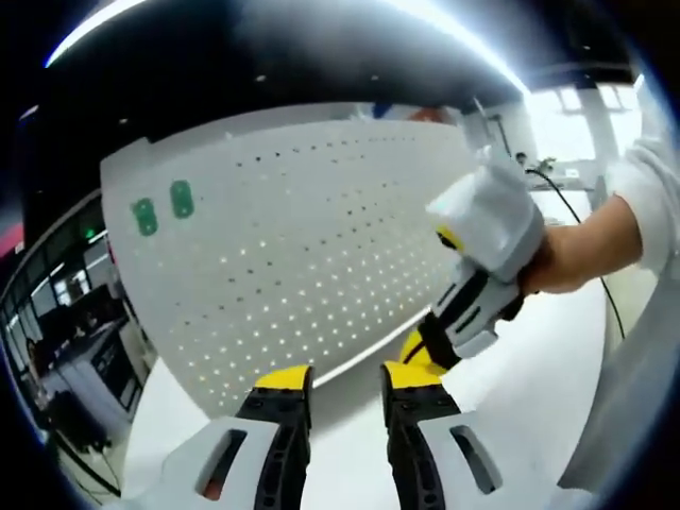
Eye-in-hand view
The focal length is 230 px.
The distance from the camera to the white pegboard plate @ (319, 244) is 29.9 centimetres.
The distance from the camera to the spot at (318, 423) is 24.1 centimetres.
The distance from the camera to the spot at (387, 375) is 9.2 centimetres.
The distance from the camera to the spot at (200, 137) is 209.0 centimetres.
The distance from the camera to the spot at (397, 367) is 9.9 centimetres.
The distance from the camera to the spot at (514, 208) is 10.3 centimetres.
